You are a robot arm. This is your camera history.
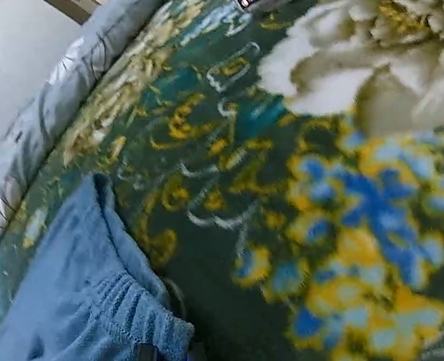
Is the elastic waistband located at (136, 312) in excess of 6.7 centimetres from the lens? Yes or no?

Yes

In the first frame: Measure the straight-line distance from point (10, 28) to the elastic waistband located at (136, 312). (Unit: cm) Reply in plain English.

It's about 194.2 centimetres.

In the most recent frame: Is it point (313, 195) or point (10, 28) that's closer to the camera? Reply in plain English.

It looks like point (313, 195) is nearer.

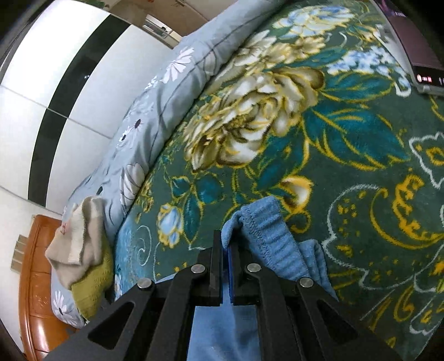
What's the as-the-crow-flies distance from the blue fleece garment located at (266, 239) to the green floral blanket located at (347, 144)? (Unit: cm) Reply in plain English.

They're about 10.4 centimetres apart.

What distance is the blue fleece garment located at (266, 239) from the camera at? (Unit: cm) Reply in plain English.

The camera is 10.3 centimetres from the blue fleece garment located at (266, 239).

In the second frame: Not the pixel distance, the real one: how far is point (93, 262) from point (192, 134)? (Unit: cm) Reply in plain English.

~46.4 centimetres

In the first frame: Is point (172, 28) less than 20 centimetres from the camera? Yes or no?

No

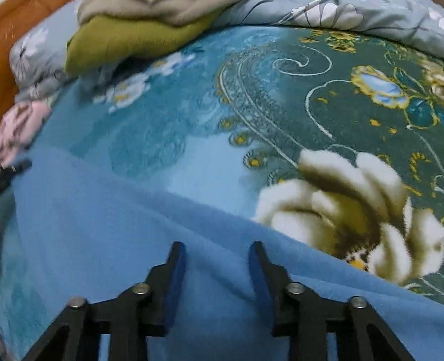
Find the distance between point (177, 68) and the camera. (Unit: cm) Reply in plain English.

I'd estimate 30.7 centimetres.

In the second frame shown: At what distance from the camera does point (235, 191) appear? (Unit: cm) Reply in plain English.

18.0 centimetres.

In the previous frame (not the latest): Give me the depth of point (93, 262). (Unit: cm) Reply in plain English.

Its depth is about 37.0 centimetres.

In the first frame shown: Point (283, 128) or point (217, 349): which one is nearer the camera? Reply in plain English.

Point (217, 349), it seems.

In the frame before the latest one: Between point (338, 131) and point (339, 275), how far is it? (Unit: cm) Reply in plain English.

Just about 11.9 centimetres.

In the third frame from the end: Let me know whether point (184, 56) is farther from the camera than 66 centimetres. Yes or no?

No

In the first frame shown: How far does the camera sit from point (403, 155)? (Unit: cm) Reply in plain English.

It's roughly 13.2 centimetres from the lens.

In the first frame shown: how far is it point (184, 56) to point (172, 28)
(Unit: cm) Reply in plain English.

Close to 13.7 centimetres.

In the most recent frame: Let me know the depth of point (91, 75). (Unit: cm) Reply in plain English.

It's 36.0 centimetres away.

